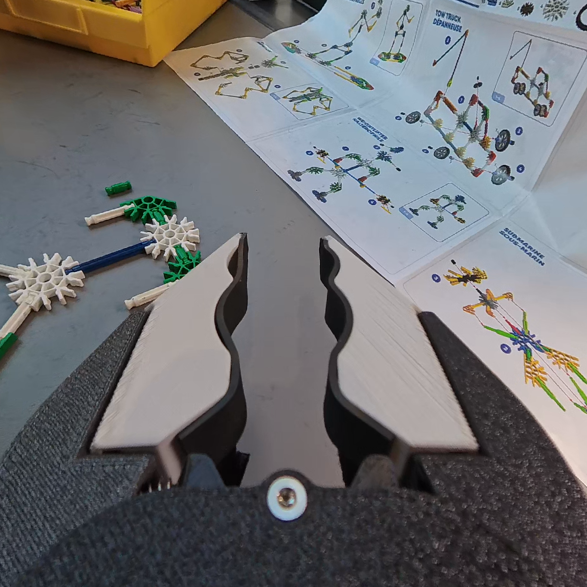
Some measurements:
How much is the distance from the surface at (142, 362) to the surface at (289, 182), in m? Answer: 0.238 m.
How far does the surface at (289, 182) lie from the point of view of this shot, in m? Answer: 0.288 m.
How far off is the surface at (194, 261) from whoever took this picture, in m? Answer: 0.221 m.
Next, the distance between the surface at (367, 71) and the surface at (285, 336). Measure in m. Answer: 0.362 m.
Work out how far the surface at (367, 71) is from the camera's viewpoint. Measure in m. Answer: 0.403 m.
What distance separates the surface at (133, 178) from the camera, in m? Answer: 0.262 m.
